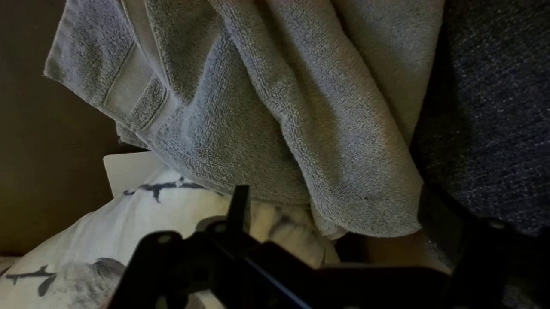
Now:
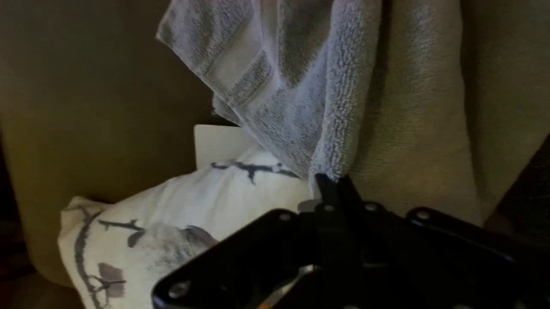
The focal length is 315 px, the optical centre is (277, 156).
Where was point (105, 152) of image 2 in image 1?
[11, 201]
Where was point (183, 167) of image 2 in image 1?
[99, 201]
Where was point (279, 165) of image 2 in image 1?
[182, 178]
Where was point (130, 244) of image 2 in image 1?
[41, 293]
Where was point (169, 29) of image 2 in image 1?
[57, 65]
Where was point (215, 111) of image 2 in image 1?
[120, 140]
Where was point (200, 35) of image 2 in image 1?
[90, 66]
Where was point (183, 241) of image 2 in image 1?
[95, 276]
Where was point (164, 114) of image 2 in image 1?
[69, 151]
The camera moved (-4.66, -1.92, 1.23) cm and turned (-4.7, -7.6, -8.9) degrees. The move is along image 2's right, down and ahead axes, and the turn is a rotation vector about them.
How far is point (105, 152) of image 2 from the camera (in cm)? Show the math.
Same point in image 1: (11, 201)
Lens distortion: small
With the camera's turn undone = (11, 201) rotated by (4.7, 7.6, 8.9) degrees = (75, 137)
Parallax in x = 75 - 105 = -30 px
Pixels from centre = 75 - 277 = -202 px
Depth = (focal length × move right - pixels from centre × move ahead) / parallax = (315 × (-4.66) - (-202) × 1.23) / (-30) = (-1467.9 - (-248.46)) / (-30) = -1219.44 / (-30) = 40.6 cm
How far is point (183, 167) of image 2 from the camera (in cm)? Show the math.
Same point in image 1: (99, 201)
Lens distortion: small
With the camera's turn undone = (99, 201) rotated by (4.7, 7.6, 8.9) degrees = (149, 150)
Parallax in x = 149 - 183 = -34 px
Pixels from centre = 149 - 277 = -128 px
Depth = (focal length × move right - pixels from centre × move ahead) / parallax = (315 × (-4.66) - (-128) × 1.23) / (-34) = (-1467.9 - (-157.44)) / (-34) = -1310.46 / (-34) = 38.5 cm
